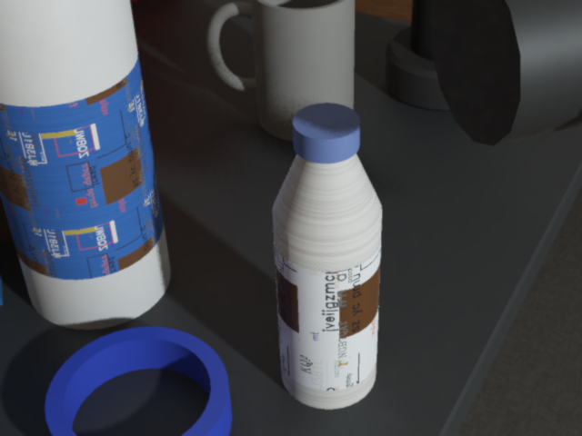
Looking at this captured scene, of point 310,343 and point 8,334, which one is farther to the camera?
point 8,334

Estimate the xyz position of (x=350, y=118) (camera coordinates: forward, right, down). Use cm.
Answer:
(41.9, 2.7, -4.4)

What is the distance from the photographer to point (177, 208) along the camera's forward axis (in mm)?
642

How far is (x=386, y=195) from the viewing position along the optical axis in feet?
2.120

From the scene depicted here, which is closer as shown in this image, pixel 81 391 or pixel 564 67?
pixel 564 67

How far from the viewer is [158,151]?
2.286 ft

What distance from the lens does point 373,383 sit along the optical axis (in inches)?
20.24

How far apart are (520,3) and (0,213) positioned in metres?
0.403

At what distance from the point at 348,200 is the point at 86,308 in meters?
0.196

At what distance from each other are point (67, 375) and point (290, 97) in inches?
10.87

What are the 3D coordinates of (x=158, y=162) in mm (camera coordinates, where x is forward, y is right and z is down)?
(686, -97, -41)

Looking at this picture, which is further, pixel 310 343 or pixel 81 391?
pixel 81 391

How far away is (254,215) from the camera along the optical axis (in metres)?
0.634

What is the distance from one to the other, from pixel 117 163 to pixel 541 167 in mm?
319

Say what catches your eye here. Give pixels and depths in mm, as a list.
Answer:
- bottle (327, 262): 436 mm

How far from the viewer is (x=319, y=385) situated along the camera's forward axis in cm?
49.1

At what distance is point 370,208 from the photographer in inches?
17.16

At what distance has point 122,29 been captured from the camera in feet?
1.524
